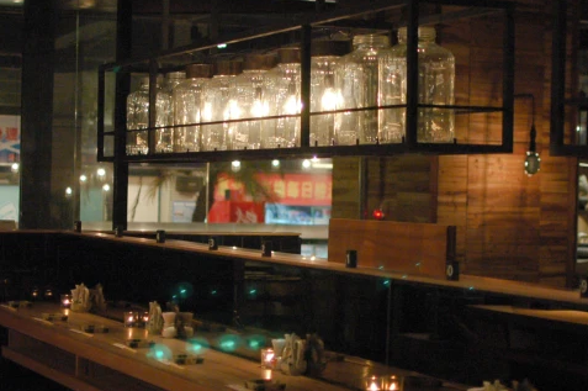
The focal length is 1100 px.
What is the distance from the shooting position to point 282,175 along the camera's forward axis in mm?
11112

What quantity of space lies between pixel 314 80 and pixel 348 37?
25 cm

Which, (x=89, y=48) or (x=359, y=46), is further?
(x=89, y=48)

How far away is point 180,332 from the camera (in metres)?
4.81

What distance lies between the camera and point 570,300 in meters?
3.11

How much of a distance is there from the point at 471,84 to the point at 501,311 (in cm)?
592

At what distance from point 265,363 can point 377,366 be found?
1.48ft

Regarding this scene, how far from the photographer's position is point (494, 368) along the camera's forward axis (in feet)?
10.9

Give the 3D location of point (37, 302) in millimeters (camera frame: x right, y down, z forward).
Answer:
(-1460, 610, 6210)

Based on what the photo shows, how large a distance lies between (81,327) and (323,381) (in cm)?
171

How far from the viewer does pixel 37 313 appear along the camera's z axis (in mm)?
5603

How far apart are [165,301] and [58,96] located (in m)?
3.91

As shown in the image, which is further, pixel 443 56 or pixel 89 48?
pixel 89 48

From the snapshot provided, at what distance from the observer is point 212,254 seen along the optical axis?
4942 millimetres

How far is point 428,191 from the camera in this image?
891 centimetres

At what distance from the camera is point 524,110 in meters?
9.18

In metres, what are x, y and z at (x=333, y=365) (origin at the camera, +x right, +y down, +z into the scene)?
(0.14, 0.61, 3.97)

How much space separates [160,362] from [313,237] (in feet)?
23.4

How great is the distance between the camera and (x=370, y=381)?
346 cm

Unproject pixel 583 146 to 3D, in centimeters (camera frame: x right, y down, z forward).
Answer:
(70, -12, 272)

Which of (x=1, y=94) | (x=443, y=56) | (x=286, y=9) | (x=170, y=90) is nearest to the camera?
(x=443, y=56)

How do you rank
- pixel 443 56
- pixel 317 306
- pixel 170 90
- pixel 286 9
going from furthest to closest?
1. pixel 286 9
2. pixel 170 90
3. pixel 317 306
4. pixel 443 56

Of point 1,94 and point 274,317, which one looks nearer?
point 274,317
